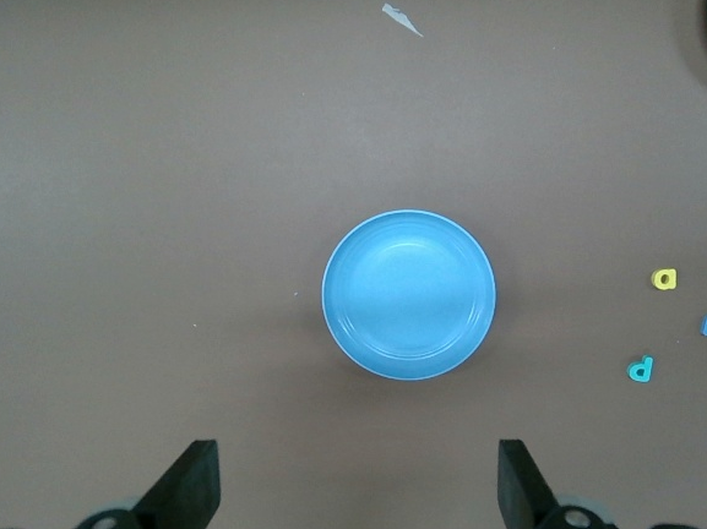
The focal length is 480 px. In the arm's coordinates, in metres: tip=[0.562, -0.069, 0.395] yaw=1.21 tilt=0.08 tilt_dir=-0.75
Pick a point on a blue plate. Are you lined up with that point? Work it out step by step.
Blue plate: pixel (408, 281)
Where the gripper would land: (391, 269)
Error right in the image ≈ 0.019 m
Error up in the image ≈ -0.014 m
Image right, in the arm's axes = (cos(yaw), sin(yaw)) = (cos(1.21), sin(1.21)) = (0.353, 0.936)
Image up, in the arm's axes = (-sin(yaw), cos(yaw)) = (-0.936, 0.353)
Move = error right × image right + error up × image up = 0.019 × (0.353, 0.936) + (-0.014) × (-0.936, 0.353) = (0.020, 0.013) m
Target = tip + move = (0.562, -0.069) + (0.020, 0.013) = (0.582, -0.056) m
Length of the move = √(0.020² + 0.013²) = 0.024 m
Lined up (within 0.02 m)? 0.024 ≥ 0.02, so no
